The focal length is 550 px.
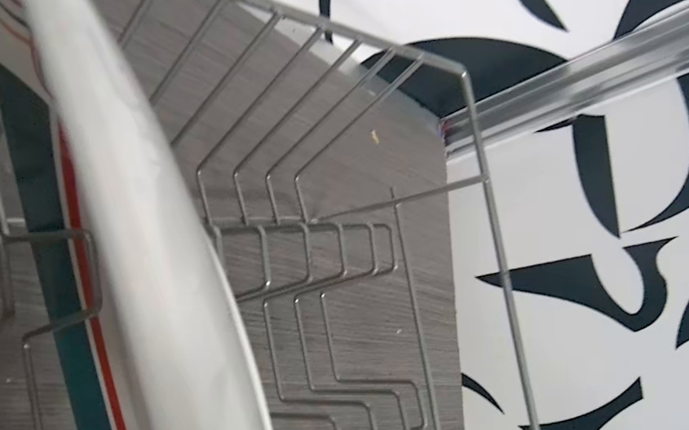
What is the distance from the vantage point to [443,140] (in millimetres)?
604

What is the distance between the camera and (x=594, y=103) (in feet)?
1.79

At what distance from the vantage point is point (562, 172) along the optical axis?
55.1 centimetres

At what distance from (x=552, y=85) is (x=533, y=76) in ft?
0.07

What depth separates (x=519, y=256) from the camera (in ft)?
1.82

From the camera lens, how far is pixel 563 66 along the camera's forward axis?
54.5 cm

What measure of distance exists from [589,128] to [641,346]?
193 mm

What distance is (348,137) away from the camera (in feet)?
1.45

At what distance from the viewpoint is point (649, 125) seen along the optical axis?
20.16 inches

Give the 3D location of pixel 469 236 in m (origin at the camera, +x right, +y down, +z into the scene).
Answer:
(0.128, 0.026, 0.599)

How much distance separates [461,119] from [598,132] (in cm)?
12.8

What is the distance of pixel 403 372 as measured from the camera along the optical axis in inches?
16.61

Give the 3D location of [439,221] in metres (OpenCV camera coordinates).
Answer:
(0.084, 0.010, 0.521)

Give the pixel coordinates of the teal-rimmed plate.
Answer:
(156,287)

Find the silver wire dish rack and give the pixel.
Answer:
[395, 321]

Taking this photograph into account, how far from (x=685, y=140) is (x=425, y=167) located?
209 millimetres
